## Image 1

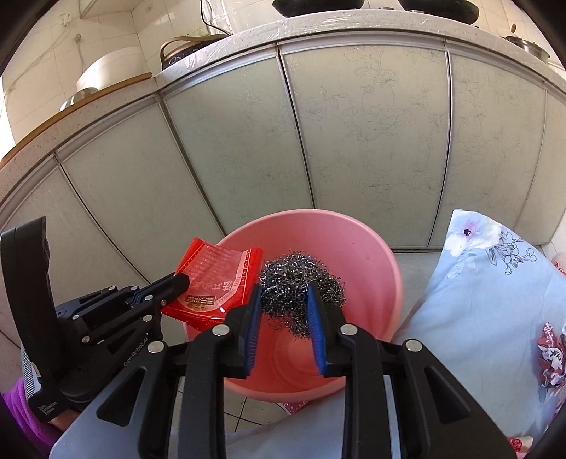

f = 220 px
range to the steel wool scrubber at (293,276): 0.144 meters
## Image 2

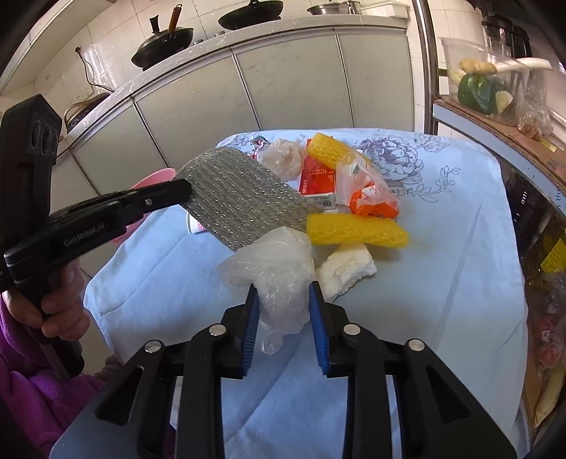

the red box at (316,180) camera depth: 0.240 meters
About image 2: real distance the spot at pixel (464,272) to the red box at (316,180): 0.182 meters
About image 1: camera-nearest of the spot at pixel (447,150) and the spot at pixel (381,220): the spot at pixel (447,150)
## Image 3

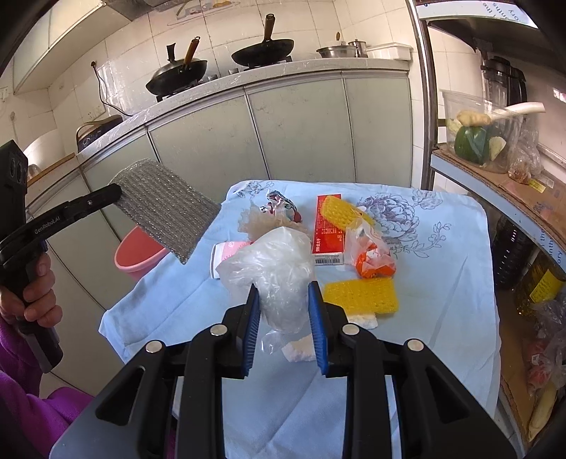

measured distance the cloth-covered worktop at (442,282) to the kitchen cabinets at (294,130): 0.758 meters
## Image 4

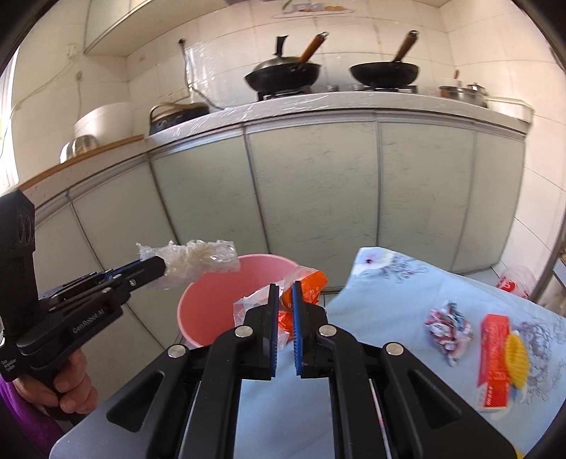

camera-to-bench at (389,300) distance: 0.282 meters
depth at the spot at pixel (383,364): 0.061 meters
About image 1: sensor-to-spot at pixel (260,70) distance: 0.409 meters
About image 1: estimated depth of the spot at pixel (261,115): 0.499 meters
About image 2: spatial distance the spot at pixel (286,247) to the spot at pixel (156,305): 0.175 meters
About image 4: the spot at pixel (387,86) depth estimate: 0.650 meters
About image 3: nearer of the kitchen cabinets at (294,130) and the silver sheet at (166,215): the silver sheet
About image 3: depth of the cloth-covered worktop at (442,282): 0.210 meters
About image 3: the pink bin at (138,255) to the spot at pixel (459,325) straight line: 0.656 meters
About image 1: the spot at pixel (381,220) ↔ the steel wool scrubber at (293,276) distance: 0.587 meters
